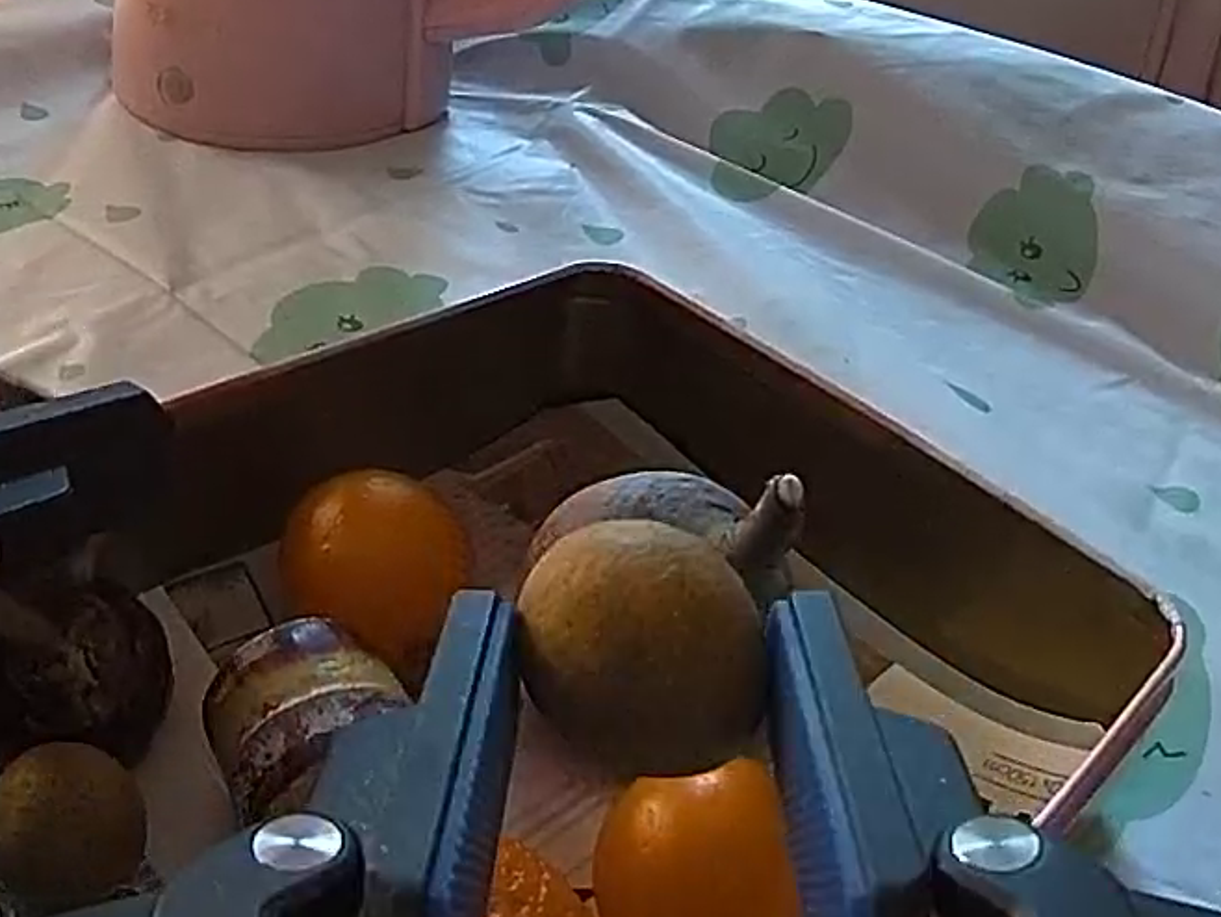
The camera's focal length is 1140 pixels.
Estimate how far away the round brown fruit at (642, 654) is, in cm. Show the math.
True span ≈ 2.7 cm
Edge pixels: (630, 520), (653, 775)
Span in pixels = √((653 - 630)² + (775 - 520)²) = 256 px
Distance from the camera = focal length · true span / span in pixels = 1140 · 2.7 / 256 = 12.0 cm
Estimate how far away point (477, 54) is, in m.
0.466
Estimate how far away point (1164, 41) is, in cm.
211.9
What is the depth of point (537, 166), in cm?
39.6
